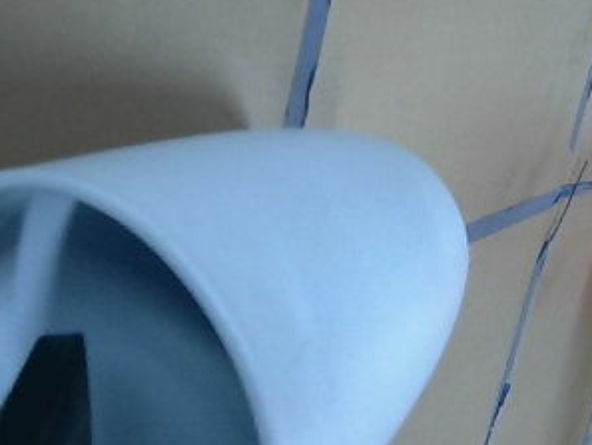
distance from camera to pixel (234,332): 5.0 inches
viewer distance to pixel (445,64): 12.1 inches
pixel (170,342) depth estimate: 8.3 inches
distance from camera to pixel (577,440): 27.7 inches
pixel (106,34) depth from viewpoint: 7.1 inches
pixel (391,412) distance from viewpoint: 6.7 inches
